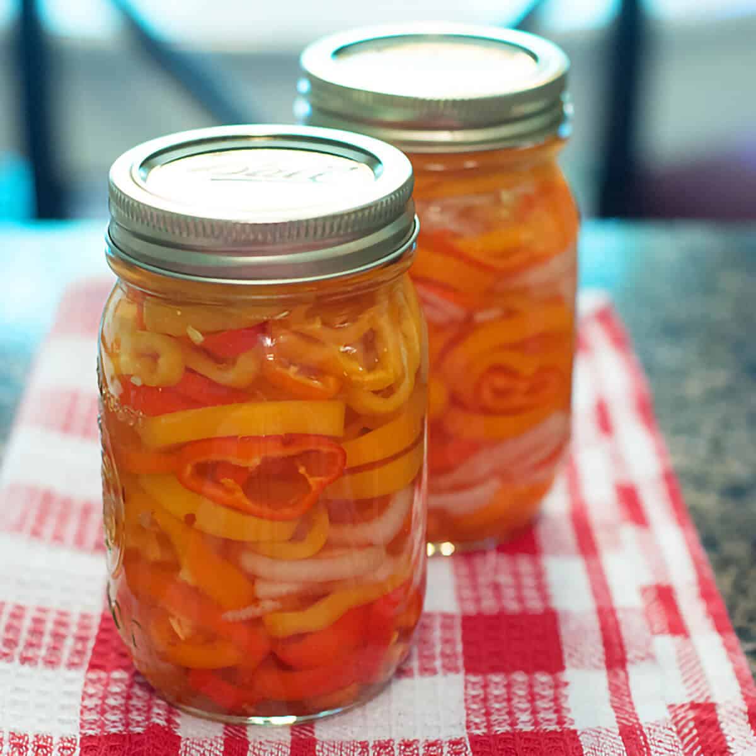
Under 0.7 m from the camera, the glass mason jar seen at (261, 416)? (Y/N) Y
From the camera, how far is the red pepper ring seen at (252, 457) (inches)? 17.9 in
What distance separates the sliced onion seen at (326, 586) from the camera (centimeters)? 47.3 cm
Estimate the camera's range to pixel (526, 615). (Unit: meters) 0.538 m
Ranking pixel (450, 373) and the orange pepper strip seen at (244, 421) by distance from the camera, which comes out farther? pixel (450, 373)
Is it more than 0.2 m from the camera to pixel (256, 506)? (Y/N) Y
